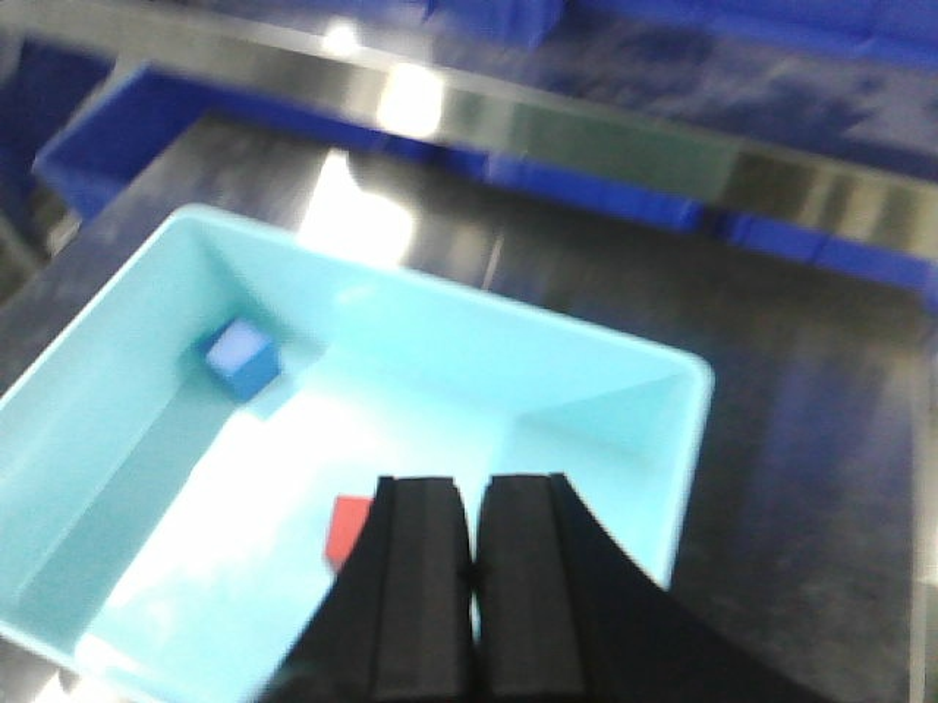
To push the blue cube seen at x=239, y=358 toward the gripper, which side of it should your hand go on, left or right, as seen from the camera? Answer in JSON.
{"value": "left"}
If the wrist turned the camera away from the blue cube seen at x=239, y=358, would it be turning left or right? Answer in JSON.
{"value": "right"}
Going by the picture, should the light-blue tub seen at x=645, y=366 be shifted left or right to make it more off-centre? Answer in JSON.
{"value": "right"}
